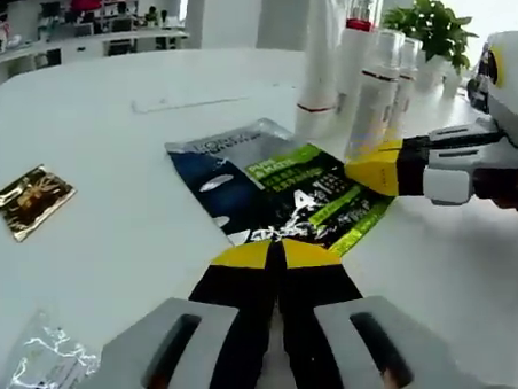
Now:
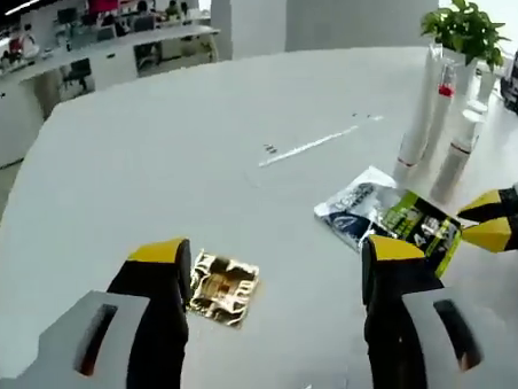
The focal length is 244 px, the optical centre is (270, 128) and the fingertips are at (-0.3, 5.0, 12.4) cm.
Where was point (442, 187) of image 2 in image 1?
[357, 139]
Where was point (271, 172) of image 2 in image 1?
[152, 116]
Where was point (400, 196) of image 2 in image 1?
[293, 148]
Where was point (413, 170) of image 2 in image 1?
[323, 122]
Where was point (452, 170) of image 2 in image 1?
[367, 108]
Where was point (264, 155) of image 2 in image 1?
[153, 104]
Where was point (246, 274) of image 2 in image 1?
[58, 188]
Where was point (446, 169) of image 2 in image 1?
[360, 110]
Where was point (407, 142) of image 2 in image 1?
[304, 77]
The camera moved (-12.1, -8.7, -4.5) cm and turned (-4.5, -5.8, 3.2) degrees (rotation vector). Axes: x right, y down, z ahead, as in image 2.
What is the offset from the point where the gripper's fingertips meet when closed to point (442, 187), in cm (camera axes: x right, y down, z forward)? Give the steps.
Same point in image 1: (357, 139)
Lens distortion: too large to triangulate
Estimated depth ≈ 24.2 cm
Right of the camera ≈ 21.6 cm
Down from the camera ≈ 7.4 cm
Offset = (right, down, depth) − fingertips = (21.6, 7.4, 24.2) − (-0.3, 5.0, 12.4) = (21.9, 2.4, 11.8) cm
Between the fingers? no
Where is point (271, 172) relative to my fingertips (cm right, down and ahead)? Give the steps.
Same point in image 1: (152, 116)
Lens distortion: too large to triangulate
Estimated depth ≈ 32.3 cm
Right of the camera ≈ 0.1 cm
Down from the camera ≈ 6.0 cm
Offset = (right, down, depth) − fingertips = (0.1, 6.0, 32.3) − (-0.3, 5.0, 12.4) = (0.4, 1.0, 19.9) cm
Between the fingers? no
